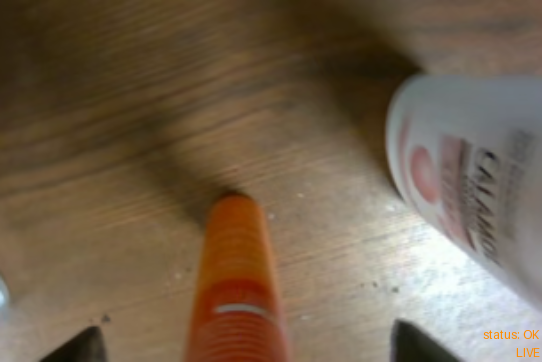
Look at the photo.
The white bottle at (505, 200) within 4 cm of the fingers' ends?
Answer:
no
